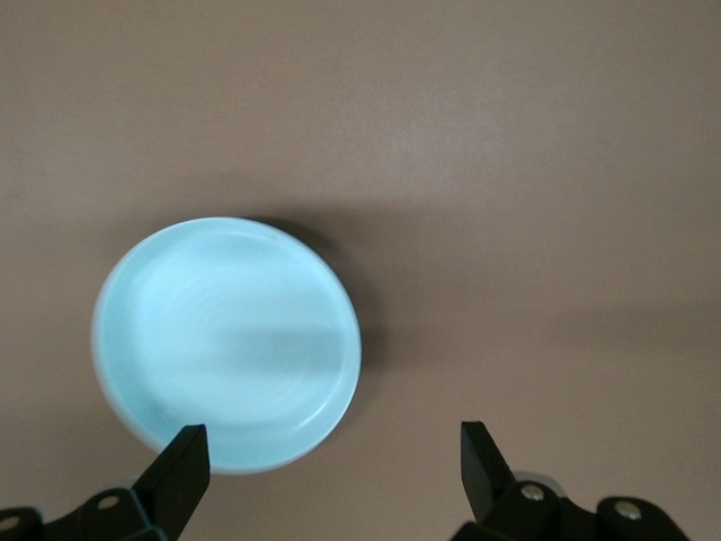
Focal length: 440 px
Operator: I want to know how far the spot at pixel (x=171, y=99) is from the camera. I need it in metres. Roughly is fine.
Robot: 0.28 m.
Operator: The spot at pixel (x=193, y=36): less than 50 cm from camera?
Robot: Yes.
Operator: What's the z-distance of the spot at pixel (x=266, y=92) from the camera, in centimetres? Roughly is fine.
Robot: 27 cm.
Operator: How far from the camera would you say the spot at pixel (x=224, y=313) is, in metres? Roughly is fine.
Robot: 0.31 m.
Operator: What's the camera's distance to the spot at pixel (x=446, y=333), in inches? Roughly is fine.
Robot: 12 in.
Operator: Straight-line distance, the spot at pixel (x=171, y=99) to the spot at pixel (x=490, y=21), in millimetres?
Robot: 205 mm.
